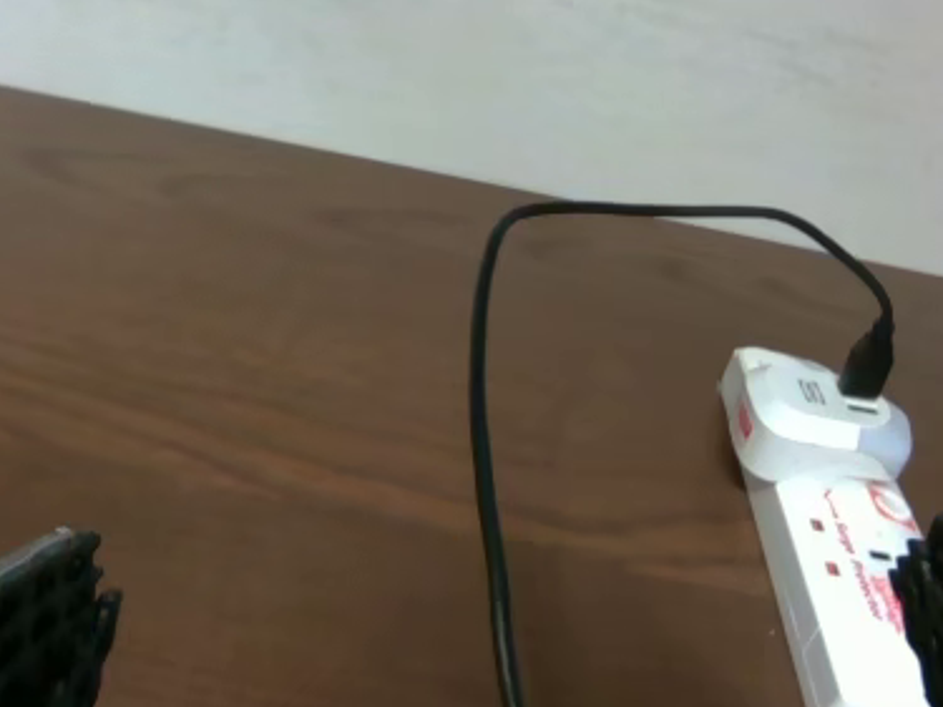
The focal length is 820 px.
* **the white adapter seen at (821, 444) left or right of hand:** right
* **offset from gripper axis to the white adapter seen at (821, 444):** right 0.135m, down 0.118m
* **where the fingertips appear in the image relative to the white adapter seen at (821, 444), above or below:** below
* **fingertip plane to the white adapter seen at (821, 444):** 0.207m
